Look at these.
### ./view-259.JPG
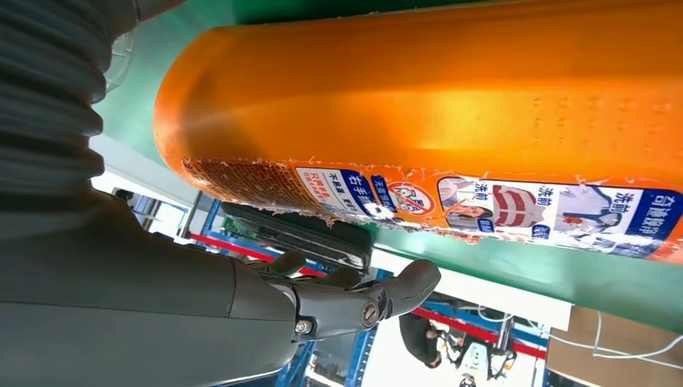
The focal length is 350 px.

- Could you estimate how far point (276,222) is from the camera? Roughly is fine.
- Roughly 56 cm.
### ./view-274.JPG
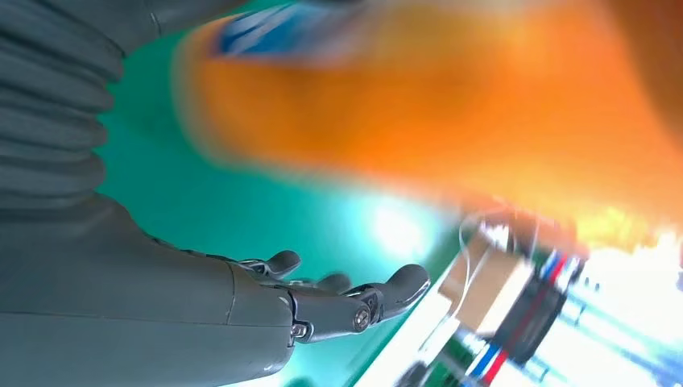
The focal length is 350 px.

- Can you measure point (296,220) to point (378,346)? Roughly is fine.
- Roughly 44 cm.
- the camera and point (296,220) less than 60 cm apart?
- Yep.
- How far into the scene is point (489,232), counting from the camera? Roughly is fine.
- Roughly 83 cm.
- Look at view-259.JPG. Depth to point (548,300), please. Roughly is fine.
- Roughly 58 cm.
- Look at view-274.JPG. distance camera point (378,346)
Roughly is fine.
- Roughly 71 cm.
